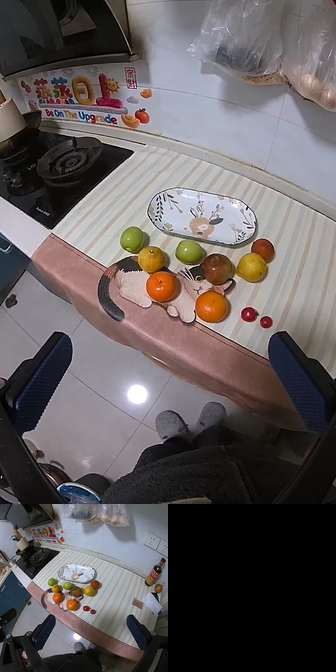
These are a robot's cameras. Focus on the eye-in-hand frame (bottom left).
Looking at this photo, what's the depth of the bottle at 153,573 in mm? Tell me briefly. Looks like 390 mm.
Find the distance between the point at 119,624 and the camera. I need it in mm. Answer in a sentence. I'd say 405 mm.
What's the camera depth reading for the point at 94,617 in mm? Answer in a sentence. It's 446 mm away.
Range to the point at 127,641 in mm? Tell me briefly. Depth: 347 mm.
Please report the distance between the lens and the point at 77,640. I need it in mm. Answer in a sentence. I'd estimate 1045 mm.
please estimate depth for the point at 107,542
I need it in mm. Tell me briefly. Maybe 523 mm.
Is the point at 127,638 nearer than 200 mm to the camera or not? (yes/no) no
